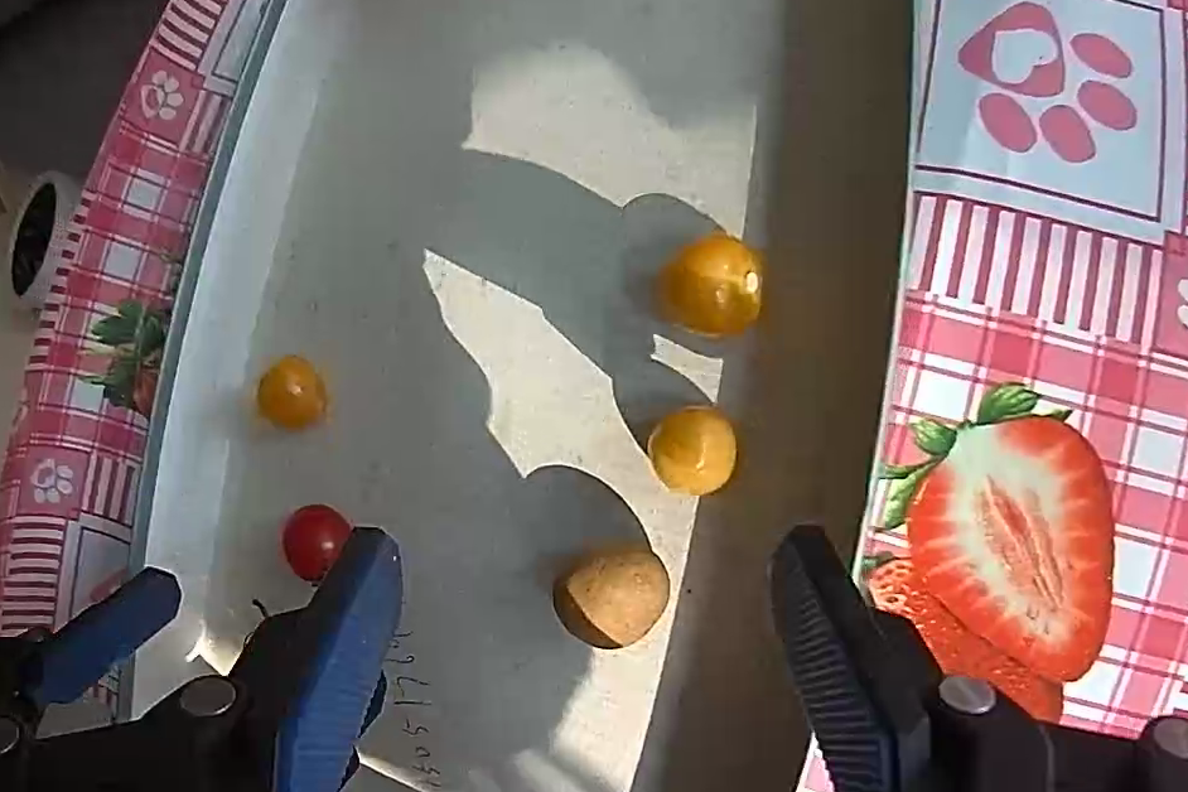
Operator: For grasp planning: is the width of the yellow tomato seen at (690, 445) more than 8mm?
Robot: Yes.
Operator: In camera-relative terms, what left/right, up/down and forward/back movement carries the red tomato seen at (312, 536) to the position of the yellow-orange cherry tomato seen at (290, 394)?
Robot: Left by 11mm; up by 39mm; forward by 15mm.
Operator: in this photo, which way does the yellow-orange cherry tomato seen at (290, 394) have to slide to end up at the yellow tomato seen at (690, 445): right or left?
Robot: Right.
